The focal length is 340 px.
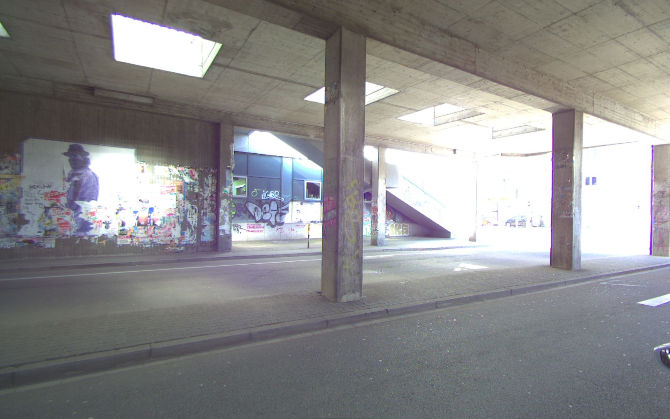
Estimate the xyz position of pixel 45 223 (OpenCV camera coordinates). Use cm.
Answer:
(-843, 33, 991)

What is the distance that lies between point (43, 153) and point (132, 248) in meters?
3.50

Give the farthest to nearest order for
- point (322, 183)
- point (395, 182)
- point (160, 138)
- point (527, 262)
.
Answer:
point (395, 182) > point (160, 138) > point (527, 262) > point (322, 183)

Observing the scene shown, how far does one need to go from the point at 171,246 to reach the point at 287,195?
693 cm

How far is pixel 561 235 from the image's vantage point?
357 inches

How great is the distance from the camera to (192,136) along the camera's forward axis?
11945 mm

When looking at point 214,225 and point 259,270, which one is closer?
point 259,270

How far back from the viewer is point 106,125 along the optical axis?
10586mm

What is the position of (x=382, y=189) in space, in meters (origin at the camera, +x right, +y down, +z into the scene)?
(2.49, -1.19, 18.91)

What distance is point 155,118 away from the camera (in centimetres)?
1135

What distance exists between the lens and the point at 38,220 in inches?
386

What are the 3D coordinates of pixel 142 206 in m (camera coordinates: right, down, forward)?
(-6.32, -0.17, 11.16)

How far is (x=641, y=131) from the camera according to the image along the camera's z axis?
37.5 feet

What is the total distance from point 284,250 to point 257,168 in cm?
581

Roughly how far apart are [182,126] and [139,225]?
11.4ft

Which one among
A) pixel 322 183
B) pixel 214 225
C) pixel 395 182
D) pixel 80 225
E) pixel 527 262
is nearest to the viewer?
pixel 322 183

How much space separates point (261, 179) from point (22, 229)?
29.7 ft

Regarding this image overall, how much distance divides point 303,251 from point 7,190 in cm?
873

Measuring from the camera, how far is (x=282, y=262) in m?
10.1

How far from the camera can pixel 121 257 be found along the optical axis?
33.1 ft

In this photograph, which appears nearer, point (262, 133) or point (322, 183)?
point (322, 183)

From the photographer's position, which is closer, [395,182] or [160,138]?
[160,138]

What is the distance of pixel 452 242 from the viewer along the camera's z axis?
1758cm
